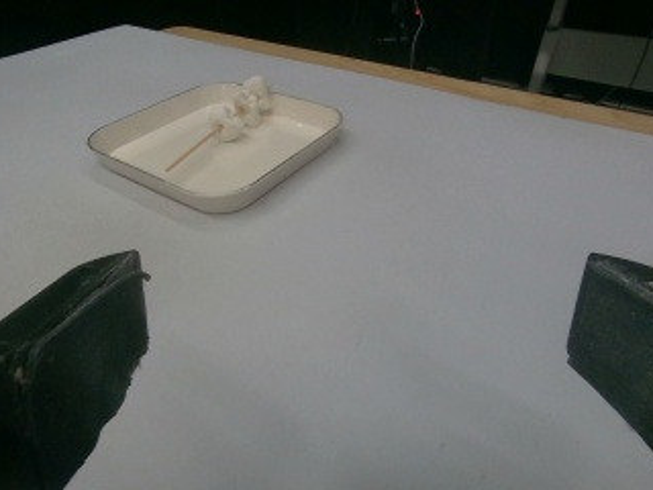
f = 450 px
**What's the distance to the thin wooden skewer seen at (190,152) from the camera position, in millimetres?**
It's about 329 mm away.

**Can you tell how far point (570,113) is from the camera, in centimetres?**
41.8 cm from the camera.

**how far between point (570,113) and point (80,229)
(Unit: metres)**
They're about 0.422 m apart.

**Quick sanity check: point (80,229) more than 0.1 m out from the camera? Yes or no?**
yes

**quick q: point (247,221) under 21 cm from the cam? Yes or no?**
no

